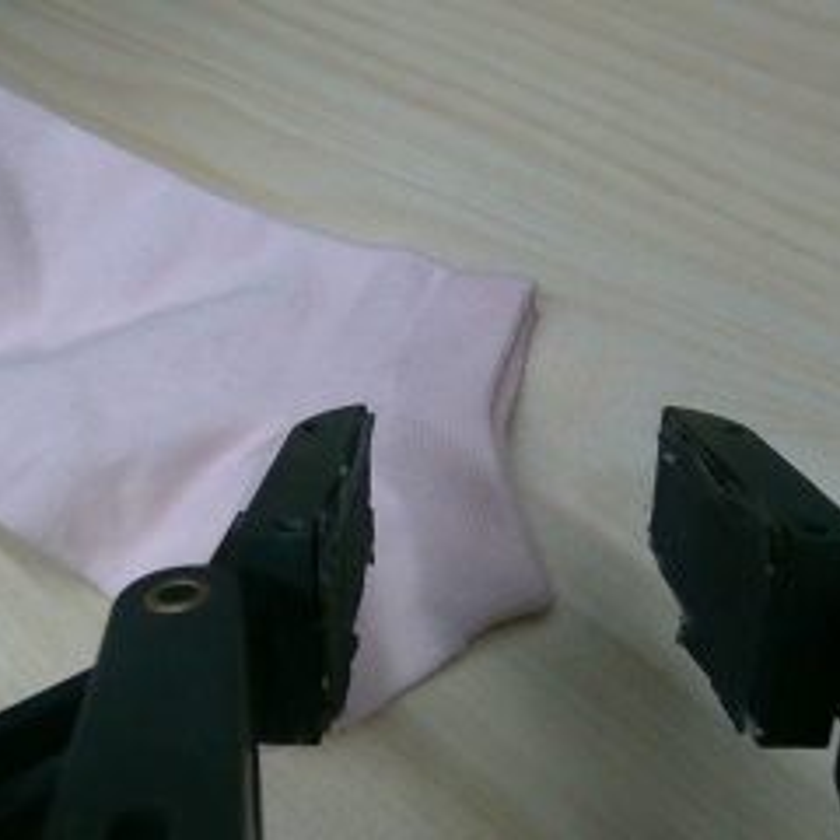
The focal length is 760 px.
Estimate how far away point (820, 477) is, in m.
0.129
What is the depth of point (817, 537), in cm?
6.8
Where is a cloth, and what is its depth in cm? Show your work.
Location: (54, 323)
Edges: (50, 549), (186, 182)
Size in pixels = √((186 - 50)² + (549 - 182)²) = 391 px
Real size ≈ 7.9 cm
Depth = focal length × real size / size in pixels = 760 × 7.9 / 391 = 15.4 cm
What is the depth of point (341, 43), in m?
0.183
